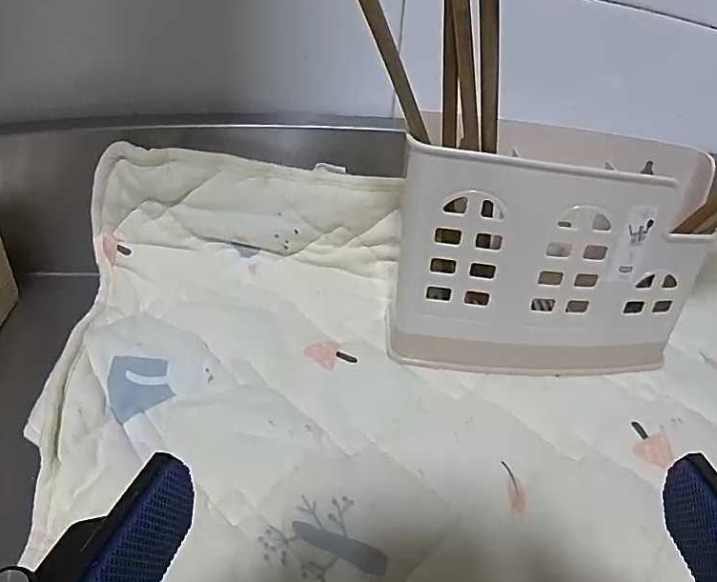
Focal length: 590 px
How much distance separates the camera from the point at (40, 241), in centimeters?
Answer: 42.0 cm.
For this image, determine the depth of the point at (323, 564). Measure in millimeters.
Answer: 244 mm.
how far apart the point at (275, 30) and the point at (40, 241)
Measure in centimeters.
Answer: 24.4 cm.
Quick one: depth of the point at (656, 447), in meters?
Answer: 0.302 m.
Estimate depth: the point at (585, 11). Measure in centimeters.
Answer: 36.4 cm.
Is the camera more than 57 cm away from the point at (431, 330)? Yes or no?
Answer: No.
